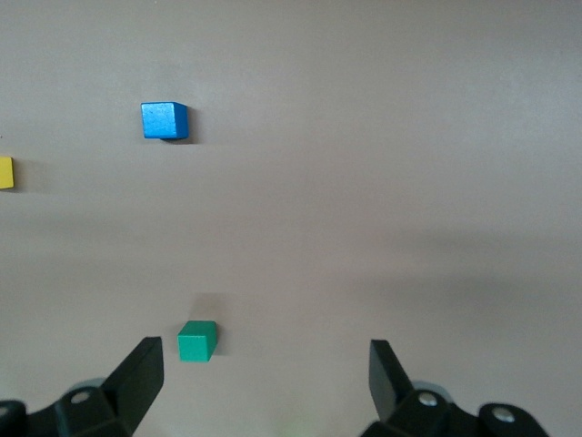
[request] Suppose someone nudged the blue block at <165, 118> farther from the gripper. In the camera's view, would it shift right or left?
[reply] Left.
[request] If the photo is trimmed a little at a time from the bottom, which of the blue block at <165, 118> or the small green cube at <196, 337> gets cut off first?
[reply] The small green cube.
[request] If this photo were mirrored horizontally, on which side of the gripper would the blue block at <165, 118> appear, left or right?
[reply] Right.
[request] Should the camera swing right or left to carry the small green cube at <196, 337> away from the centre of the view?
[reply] Right.
